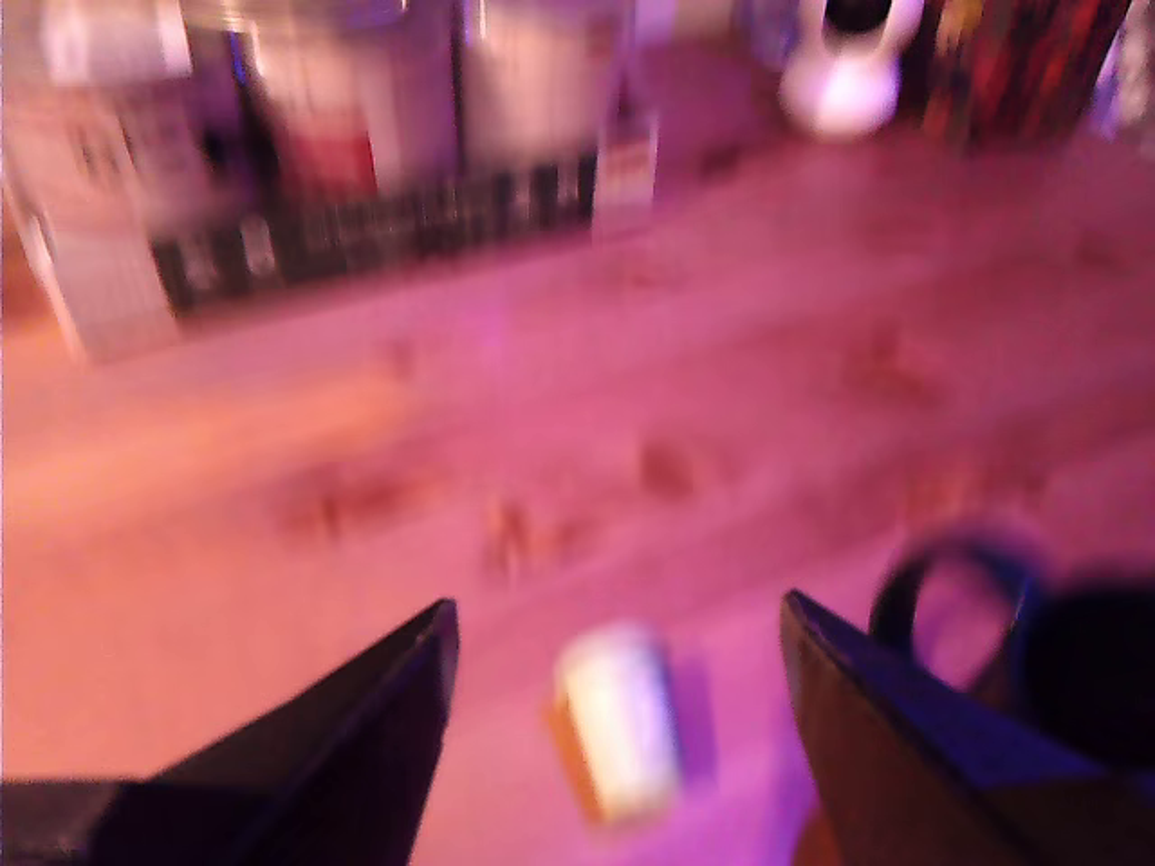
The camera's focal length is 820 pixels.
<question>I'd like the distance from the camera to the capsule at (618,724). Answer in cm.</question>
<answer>Estimated at 22.5 cm.</answer>
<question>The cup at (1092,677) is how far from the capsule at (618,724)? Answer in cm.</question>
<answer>11.5 cm</answer>
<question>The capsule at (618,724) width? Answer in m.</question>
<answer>About 0.030 m across.</answer>
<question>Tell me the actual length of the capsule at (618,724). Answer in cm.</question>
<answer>My estimate is 6.0 cm.</answer>
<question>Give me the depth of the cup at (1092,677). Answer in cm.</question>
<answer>Depth: 19.0 cm.</answer>
